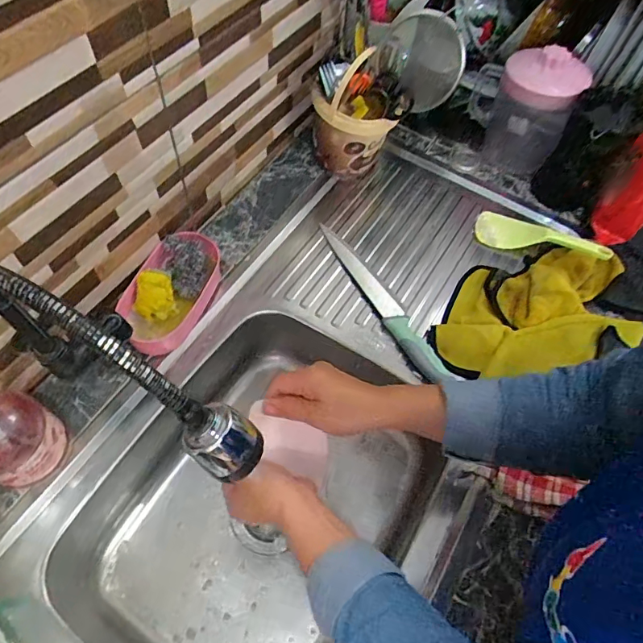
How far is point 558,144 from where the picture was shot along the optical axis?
2.527ft

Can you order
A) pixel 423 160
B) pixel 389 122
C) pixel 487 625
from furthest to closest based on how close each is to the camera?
pixel 423 160 → pixel 389 122 → pixel 487 625

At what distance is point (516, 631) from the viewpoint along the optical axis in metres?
0.469

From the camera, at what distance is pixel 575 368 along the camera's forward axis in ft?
1.421

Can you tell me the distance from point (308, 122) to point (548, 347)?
49.3cm

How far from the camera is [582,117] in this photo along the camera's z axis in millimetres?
723

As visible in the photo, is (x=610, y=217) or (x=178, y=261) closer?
(x=178, y=261)

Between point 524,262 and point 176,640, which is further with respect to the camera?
point 524,262

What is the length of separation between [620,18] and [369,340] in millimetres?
651

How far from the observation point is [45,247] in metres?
0.468

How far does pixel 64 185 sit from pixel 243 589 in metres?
0.514

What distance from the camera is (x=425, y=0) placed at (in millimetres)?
693

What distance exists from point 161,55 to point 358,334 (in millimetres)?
390

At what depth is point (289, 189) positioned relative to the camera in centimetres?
77.5

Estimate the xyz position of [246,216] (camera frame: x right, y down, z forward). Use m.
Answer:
(-0.115, -0.161, 0.727)

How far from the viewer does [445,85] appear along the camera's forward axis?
0.712 meters

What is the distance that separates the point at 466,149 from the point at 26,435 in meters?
0.765

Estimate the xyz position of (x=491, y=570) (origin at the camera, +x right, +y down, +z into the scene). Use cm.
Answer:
(18.1, 26.4, 50.4)

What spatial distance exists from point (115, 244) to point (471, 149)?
0.602 m

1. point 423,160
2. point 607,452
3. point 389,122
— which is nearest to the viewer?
point 607,452

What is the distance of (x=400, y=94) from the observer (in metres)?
0.651

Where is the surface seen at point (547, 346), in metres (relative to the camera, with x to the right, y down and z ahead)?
(0.300, 0.033, 0.630)

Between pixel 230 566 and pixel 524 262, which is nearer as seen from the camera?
pixel 230 566
